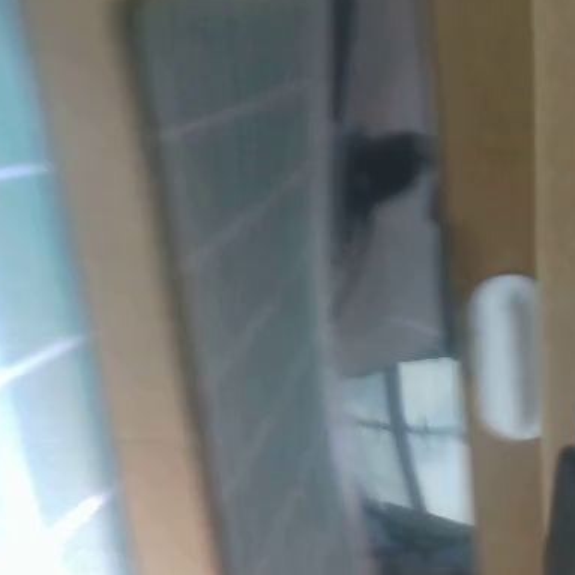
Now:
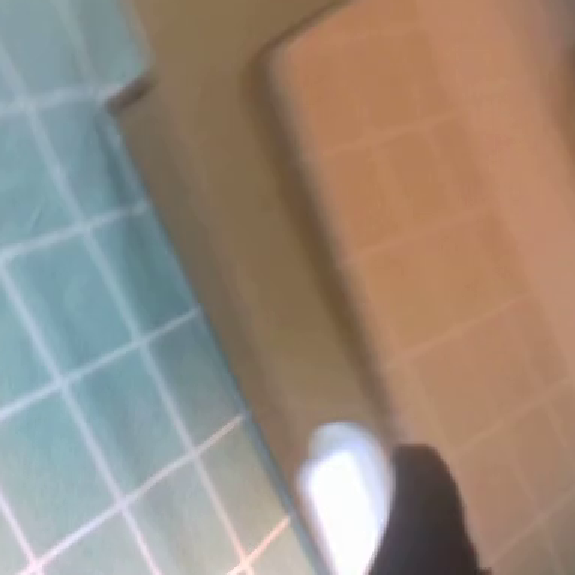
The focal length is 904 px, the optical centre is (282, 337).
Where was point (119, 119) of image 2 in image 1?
out of view
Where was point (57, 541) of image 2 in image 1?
out of view
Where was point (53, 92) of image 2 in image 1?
out of view
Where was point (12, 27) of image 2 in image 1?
out of view
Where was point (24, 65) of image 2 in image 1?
out of view
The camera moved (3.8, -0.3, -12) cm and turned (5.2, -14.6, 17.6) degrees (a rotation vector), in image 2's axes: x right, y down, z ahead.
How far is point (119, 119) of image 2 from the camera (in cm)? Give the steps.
In image 1: out of view, so can't triangulate
Estimated depth: about 36.0 cm
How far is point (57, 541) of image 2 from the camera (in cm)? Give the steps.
In image 1: out of view, so can't triangulate
Estimated depth: about 31.6 cm
